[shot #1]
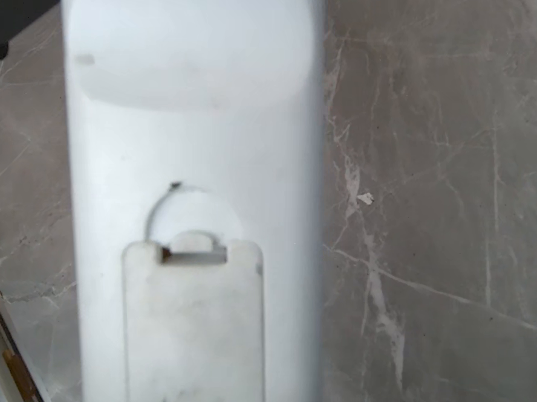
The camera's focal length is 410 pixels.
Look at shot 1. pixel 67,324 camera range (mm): 232
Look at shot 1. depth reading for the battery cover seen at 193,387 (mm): 72
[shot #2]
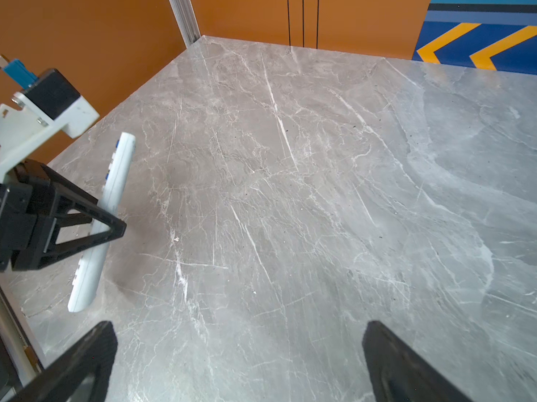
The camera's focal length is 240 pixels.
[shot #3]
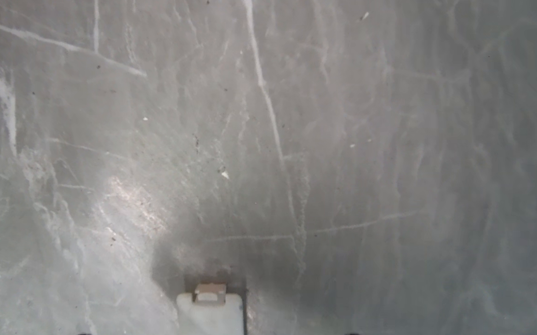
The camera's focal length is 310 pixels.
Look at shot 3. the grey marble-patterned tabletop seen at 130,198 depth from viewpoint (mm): 116
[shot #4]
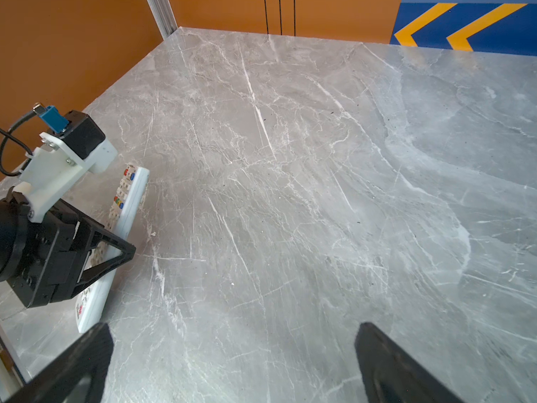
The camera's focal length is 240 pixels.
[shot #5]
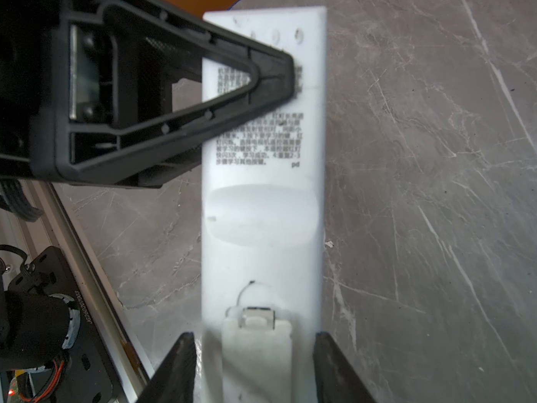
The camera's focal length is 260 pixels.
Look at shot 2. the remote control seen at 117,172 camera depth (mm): 233
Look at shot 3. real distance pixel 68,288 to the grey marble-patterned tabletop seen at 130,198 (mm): 48
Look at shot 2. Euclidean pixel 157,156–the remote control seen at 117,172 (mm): 226
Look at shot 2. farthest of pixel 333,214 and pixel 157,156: pixel 157,156
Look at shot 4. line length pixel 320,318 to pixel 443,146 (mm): 266
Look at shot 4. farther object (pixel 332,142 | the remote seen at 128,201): pixel 332,142
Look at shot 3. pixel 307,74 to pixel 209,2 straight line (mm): 42
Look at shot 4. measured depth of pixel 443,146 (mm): 347
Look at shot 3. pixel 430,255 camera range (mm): 122
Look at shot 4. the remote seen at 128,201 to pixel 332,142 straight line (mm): 290
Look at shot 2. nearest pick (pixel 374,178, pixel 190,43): pixel 374,178
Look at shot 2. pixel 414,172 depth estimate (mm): 356
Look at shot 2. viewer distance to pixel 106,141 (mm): 497
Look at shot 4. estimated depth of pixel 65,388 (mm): 61
